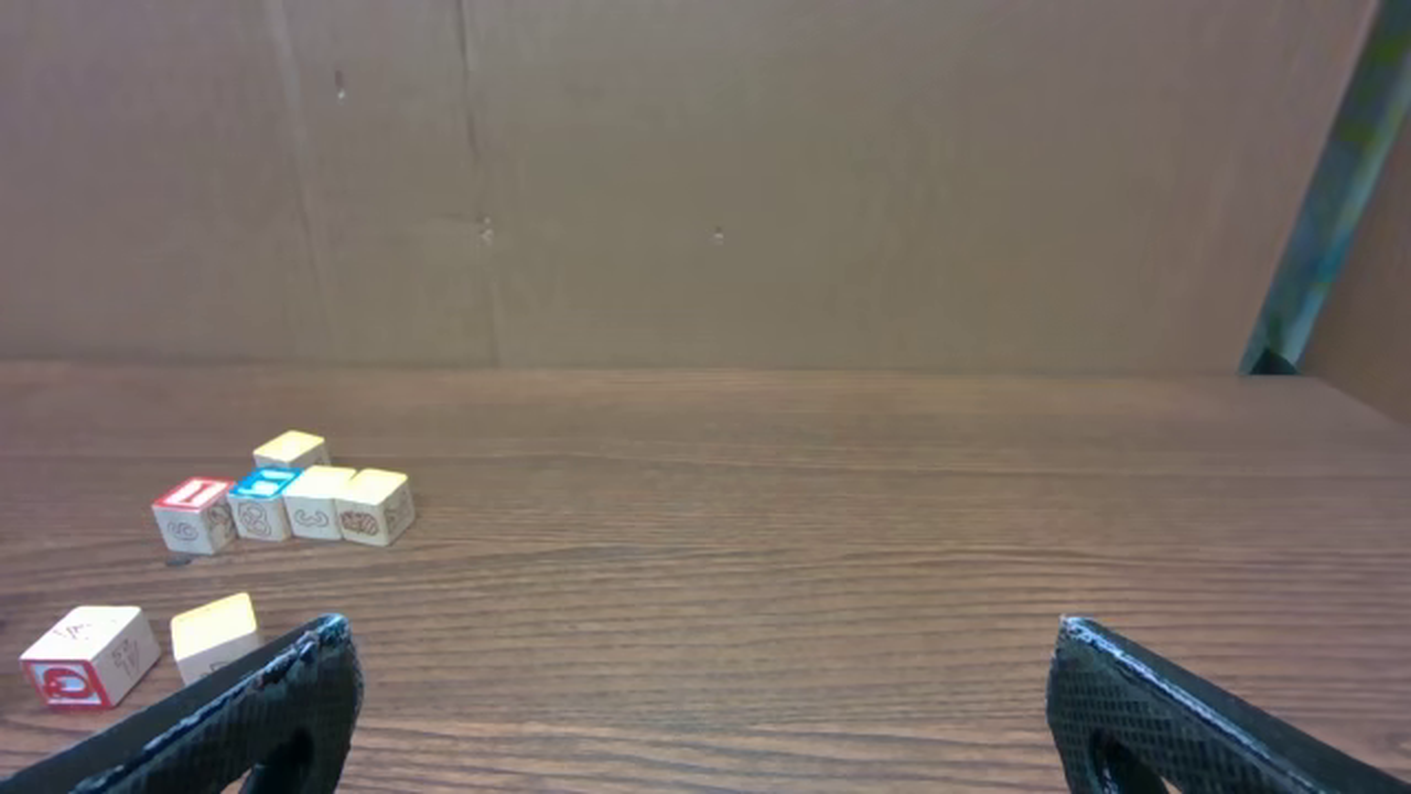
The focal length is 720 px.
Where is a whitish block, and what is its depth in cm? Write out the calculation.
Pixel: (91, 658)
Edges: (63, 621), (125, 693)
Apparent span = sqrt((125 - 63)**2 + (693 - 621)**2) = 95 px
Real span ~ 4.1 cm
Depth = focal length * real span / apparent span = 720 * 4.1 / 95 = 31.1 cm
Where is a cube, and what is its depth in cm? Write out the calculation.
Pixel: (192, 510)
Edges: (192, 479), (195, 552)
Apparent span = sqrt((195 - 192)**2 + (552 - 479)**2) = 73 px
Real span ~ 4.1 cm
Depth = focal length * real span / apparent span = 720 * 4.1 / 73 = 40.4 cm
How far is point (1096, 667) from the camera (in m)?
0.08
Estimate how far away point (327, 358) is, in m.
0.64
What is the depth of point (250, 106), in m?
0.55
